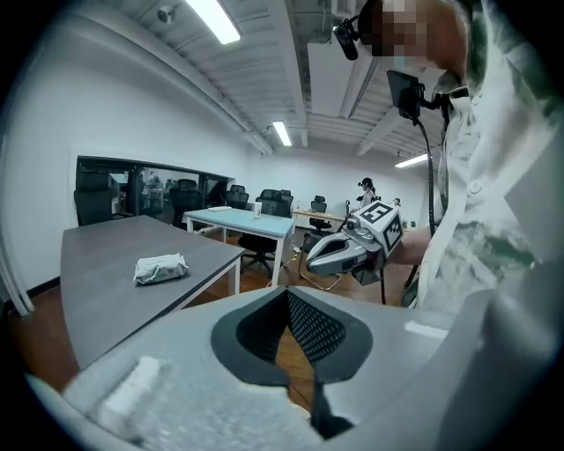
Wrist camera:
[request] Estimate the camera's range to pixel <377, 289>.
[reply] The estimated depth of pixel <377, 289> from the camera is 1.607 m.
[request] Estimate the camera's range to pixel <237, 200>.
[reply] The estimated depth of pixel <237, 200> from the camera is 2.742 m.
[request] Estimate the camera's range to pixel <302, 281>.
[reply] The estimated depth of pixel <302, 281> from the camera is 1.706 m.
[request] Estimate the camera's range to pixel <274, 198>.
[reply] The estimated depth of pixel <274, 198> from the camera is 1.930 m.
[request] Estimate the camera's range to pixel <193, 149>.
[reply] The estimated depth of pixel <193, 149> from the camera is 2.072 m.
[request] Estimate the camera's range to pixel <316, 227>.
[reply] The estimated depth of pixel <316, 227> from the camera is 3.699 m.
